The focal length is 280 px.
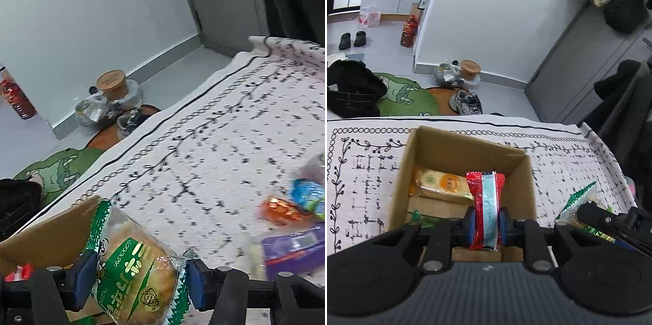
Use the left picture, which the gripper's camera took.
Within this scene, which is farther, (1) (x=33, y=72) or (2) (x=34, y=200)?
(1) (x=33, y=72)

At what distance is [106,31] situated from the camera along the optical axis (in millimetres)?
1200

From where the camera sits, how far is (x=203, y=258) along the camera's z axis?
0.29 metres

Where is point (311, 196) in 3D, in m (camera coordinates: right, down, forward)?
(0.142, 0.029, 0.243)

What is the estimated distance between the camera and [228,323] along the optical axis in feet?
0.20

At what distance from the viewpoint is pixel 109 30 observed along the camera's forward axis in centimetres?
120.5

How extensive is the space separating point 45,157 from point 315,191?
1.28 m

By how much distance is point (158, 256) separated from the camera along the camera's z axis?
12.8 centimetres

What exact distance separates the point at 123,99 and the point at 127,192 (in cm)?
92.9

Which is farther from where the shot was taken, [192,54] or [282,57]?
[192,54]

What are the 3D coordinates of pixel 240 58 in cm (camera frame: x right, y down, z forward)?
(14.0, -18.6, 47.3)

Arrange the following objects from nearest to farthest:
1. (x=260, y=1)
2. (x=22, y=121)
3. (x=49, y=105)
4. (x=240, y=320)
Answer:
1. (x=240, y=320)
2. (x=260, y=1)
3. (x=49, y=105)
4. (x=22, y=121)

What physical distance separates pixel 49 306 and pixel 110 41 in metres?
1.34

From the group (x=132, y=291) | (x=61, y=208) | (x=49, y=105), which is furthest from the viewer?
(x=49, y=105)

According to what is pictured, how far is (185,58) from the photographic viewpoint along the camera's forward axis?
4.756 ft

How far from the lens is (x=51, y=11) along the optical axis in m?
1.02

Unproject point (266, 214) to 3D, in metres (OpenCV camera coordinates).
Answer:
(0.109, 0.053, 0.280)

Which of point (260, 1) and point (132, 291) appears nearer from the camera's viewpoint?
point (132, 291)

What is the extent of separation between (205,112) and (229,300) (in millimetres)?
362

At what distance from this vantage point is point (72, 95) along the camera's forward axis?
1294 millimetres

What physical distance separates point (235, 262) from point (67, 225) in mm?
177

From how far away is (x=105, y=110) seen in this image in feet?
3.94

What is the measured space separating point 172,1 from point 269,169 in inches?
49.03
